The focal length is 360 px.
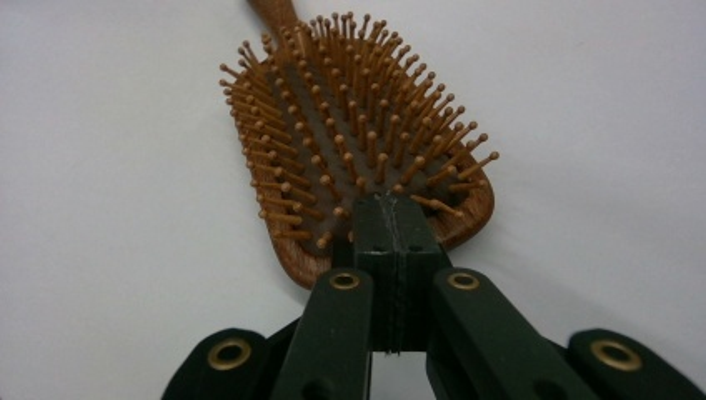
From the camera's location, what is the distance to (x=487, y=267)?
0.427 feet

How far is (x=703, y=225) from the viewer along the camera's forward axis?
13.2 cm

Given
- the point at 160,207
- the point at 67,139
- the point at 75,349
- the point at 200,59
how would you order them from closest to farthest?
1. the point at 75,349
2. the point at 160,207
3. the point at 67,139
4. the point at 200,59

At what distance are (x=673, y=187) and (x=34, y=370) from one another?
0.805 ft

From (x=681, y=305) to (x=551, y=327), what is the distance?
43mm

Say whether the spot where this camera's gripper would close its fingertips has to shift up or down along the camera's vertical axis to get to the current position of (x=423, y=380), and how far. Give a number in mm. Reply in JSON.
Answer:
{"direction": "down", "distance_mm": 52}

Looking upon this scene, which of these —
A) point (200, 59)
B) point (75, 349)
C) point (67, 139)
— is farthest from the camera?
point (200, 59)

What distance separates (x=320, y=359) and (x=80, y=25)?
31.1cm

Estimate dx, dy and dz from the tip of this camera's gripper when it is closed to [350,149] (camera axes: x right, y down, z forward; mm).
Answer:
(-9, -26, 30)

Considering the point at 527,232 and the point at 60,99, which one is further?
the point at 60,99

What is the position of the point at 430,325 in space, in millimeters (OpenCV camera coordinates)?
(17, 27, 77)

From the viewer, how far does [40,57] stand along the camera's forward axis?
23.5 centimetres

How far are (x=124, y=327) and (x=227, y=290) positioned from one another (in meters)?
0.039

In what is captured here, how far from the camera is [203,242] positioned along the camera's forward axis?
147 mm

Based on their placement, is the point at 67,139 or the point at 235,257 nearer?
the point at 235,257

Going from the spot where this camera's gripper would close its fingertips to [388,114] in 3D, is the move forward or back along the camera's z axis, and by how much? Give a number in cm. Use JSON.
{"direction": "forward", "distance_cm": 4.6}

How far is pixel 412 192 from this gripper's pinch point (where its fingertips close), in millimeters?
19

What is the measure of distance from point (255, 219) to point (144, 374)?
0.066 metres

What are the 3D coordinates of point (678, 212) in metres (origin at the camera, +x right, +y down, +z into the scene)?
(0.123, 0.005, 0.135)

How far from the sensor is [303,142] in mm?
139

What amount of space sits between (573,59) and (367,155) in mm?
133

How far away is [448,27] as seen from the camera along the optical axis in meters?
0.213

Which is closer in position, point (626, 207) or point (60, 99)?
point (626, 207)

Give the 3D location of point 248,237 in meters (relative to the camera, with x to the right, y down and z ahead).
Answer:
(-0.042, 0.015, 0.146)

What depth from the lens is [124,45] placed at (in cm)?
23.4

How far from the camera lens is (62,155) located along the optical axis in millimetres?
182

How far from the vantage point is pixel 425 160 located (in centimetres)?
12.7
